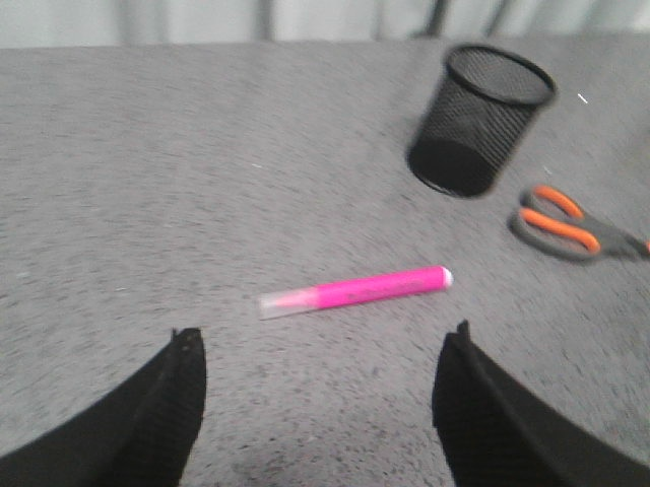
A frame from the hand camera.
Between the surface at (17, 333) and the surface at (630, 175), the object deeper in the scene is the surface at (630, 175).
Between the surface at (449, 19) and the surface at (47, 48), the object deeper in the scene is the surface at (449, 19).
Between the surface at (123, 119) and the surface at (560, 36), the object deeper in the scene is the surface at (560, 36).
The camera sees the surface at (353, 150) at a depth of 43.6 cm.
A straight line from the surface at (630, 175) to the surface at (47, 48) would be 55.7 cm long.
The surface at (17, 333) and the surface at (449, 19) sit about 59.7 cm from each other.
